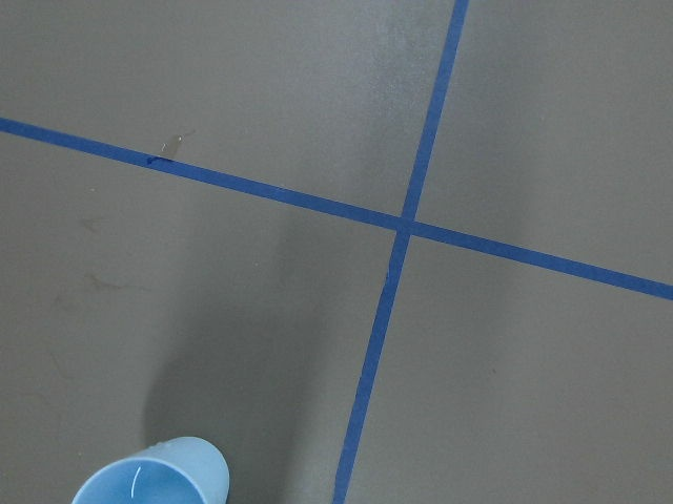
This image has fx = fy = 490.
The camera is separated from the point at (x=272, y=230) by 0.353 m.
From the viewpoint of this photo, the point at (x=360, y=371) is 0.342 m away.
Along the camera's viewing axis, the point at (x=131, y=378) is 0.341 m out.
The camera sees the point at (x=86, y=154) at a depth of 0.359 m.
Going straight from the point at (x=84, y=205) to the point at (x=131, y=378) covers 0.130 m.
In this image, the depth of the point at (x=641, y=314) is roughly 0.347 m.
distance from the point at (x=86, y=154) to the point at (x=360, y=371) is roughly 0.255 m
The real-world distance between the point at (x=641, y=314) and the point at (x=272, y=230) is approximately 0.272 m.
